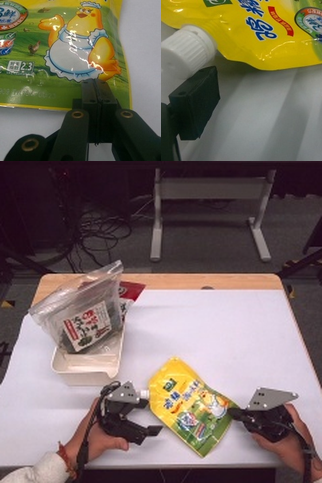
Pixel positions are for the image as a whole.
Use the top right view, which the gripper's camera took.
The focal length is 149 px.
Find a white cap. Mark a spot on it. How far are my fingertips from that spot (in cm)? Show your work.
Where the fingertips would meet: at (269, 75), depth ≈ 10.8 cm
White cap: at (185, 50), depth ≈ 8.0 cm
Ahead = object depth − fingertip depth = 8.0 − 10.8 = -2.8 cm
Right of the fingertips ≈ -4.6 cm
Down from the fingertips ≈ -1.2 cm
Straight-line distance = √(ahead² + right² + down²) = √((-2.8)² + (-4.6)² + (-1.2)²) = 5.5 cm
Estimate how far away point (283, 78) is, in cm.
12.4
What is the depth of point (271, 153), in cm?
9.5
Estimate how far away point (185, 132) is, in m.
0.07
